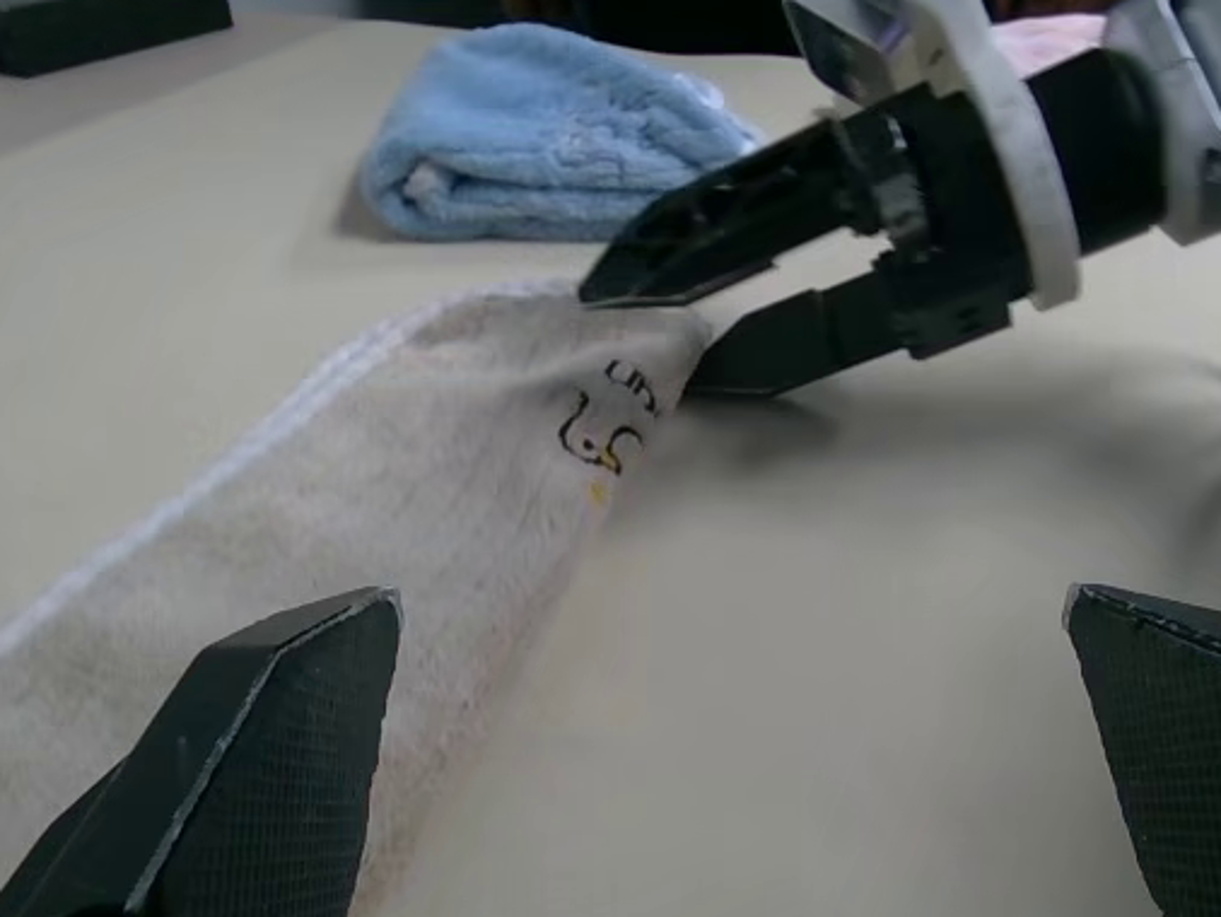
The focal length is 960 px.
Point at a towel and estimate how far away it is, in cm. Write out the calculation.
Pixel: (532, 133)
Edge pixels: (377, 132), (756, 132)
Size in pixels = 756 − 377 = 379 px
Physical size ≈ 15.4 cm
Distance from the camera = focal length × physical size / size in pixels = 960 × 15.4 / 379 = 39.0 cm
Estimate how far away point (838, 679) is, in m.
0.208
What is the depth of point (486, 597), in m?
0.219
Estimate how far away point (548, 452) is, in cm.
25.1
